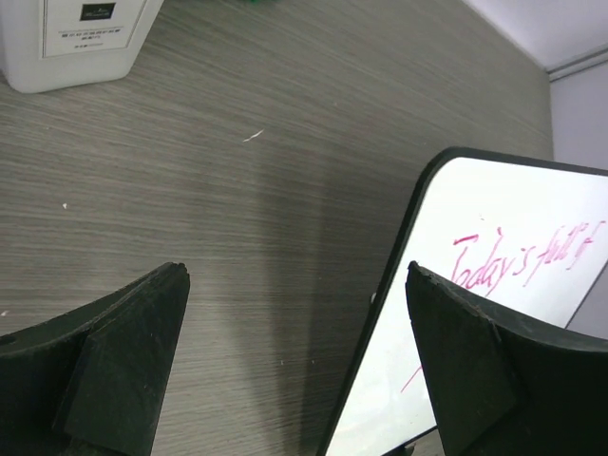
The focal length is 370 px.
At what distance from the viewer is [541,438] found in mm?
71

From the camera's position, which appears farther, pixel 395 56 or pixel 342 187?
pixel 395 56

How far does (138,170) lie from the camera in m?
0.27

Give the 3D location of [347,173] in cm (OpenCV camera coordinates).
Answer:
(4.5, -6.0, 39.5)

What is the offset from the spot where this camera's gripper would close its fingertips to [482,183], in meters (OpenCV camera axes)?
(0.107, -0.045, 0.068)

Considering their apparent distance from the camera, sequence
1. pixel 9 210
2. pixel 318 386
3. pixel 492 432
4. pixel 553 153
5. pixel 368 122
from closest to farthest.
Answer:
pixel 492 432 → pixel 9 210 → pixel 318 386 → pixel 368 122 → pixel 553 153

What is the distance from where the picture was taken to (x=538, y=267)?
33.8cm

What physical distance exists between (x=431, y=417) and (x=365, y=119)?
0.32 m

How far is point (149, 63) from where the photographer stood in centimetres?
28.4

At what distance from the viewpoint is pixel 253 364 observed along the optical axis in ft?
1.01

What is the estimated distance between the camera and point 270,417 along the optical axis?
31.3 centimetres

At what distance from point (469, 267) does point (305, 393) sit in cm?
18.4

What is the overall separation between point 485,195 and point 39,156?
0.925ft

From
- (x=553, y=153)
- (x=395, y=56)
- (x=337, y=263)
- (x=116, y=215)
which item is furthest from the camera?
(x=553, y=153)

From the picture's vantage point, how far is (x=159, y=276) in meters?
0.13

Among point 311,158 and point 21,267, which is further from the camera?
point 311,158

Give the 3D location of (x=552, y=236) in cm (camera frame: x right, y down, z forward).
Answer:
(21.5, 0.5, 32.0)

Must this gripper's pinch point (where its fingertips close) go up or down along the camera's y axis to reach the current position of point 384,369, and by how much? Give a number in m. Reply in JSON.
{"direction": "down", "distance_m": 0.080}

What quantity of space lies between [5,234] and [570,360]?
0.28m

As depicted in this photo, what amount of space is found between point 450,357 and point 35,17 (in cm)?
21.8

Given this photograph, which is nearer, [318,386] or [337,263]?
[318,386]

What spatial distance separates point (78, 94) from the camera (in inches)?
9.97

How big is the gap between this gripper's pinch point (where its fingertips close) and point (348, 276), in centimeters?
23.8

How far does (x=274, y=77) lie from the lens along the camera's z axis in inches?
13.86

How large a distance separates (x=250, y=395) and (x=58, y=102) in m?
0.26

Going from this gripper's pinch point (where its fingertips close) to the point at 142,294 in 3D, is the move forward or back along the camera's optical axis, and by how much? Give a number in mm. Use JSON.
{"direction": "back", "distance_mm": 40}

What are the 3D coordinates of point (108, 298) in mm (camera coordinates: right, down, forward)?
(-57, 20, 107)
